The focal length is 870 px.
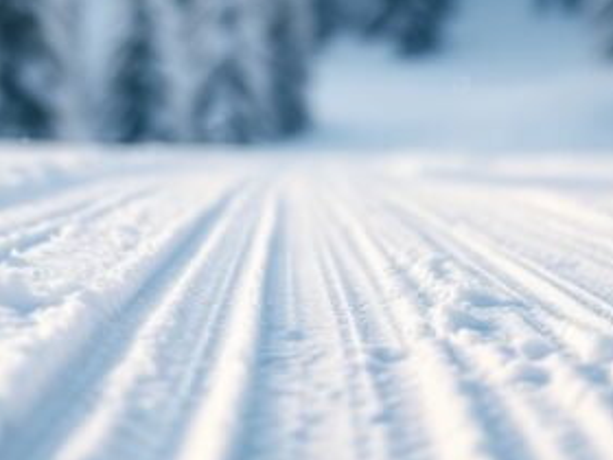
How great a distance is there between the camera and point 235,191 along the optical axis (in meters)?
7.71

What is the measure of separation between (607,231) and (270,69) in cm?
2618

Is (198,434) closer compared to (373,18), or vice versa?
(198,434)

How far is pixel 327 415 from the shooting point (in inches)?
84.1

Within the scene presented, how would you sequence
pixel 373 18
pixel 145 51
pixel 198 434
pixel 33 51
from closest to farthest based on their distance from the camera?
1. pixel 198 434
2. pixel 33 51
3. pixel 145 51
4. pixel 373 18

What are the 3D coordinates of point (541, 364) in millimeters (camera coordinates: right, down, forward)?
(644, 369, 2427)

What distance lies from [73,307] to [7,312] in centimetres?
20

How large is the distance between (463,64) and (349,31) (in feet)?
27.3

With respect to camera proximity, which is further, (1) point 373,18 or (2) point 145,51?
(1) point 373,18

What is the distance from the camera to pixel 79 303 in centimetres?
282

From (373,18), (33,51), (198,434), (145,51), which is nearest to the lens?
(198,434)

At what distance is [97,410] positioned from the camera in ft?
6.84

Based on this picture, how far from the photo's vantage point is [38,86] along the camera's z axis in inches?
780

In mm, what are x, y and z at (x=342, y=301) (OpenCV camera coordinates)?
(132, 268, 3303)

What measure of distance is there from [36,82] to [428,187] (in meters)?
14.2

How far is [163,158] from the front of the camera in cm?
1176

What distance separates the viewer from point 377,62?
42.6 m

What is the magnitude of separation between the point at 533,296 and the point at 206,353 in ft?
4.28

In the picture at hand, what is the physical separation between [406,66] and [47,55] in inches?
949

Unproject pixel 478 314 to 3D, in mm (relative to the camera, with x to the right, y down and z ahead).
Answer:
(580, 285, 2990)

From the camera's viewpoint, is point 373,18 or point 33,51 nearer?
point 33,51

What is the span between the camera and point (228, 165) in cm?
1211

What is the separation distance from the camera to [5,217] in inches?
186
